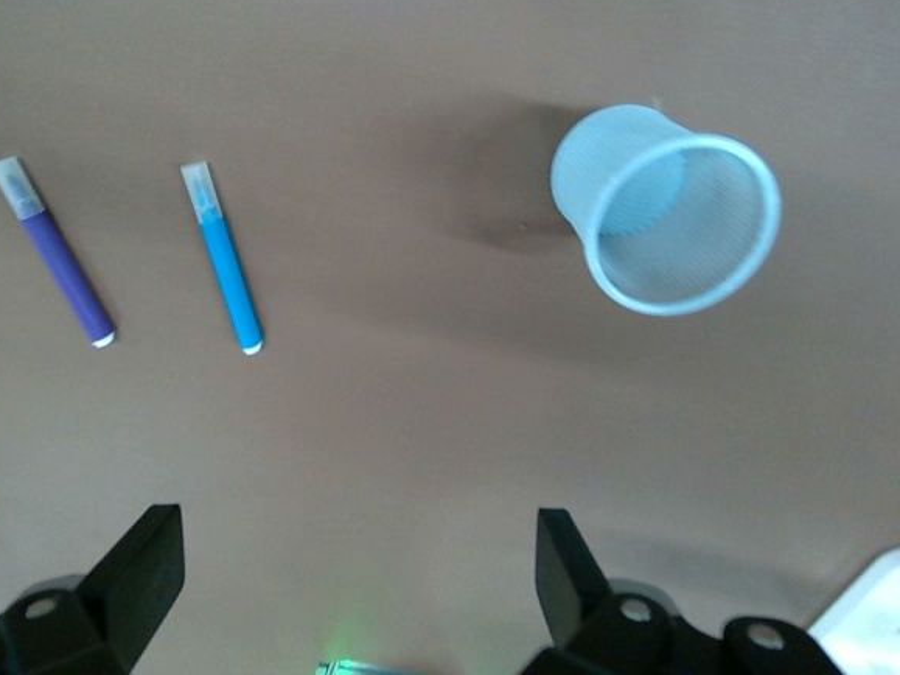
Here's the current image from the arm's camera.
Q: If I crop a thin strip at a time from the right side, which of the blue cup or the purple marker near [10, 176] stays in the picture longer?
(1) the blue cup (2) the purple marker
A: 2
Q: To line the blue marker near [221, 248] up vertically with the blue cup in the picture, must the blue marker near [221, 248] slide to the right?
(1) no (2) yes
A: 2
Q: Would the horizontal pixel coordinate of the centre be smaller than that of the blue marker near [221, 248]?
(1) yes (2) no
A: 2
